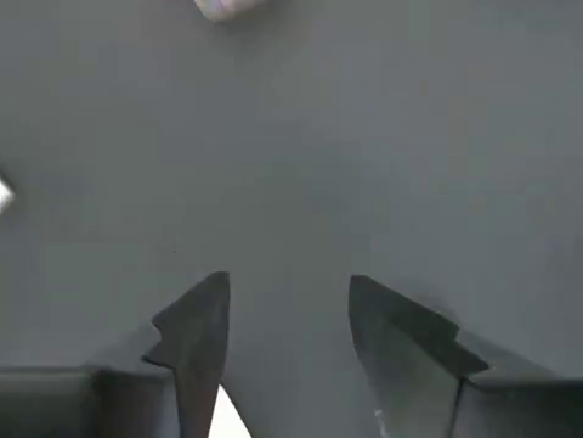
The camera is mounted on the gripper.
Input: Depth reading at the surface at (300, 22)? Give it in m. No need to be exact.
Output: 0.25 m
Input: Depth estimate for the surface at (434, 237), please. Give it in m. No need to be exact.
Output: 0.27 m
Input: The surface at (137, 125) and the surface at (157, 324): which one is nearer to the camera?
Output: the surface at (157, 324)
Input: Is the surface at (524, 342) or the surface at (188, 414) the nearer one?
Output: the surface at (188, 414)
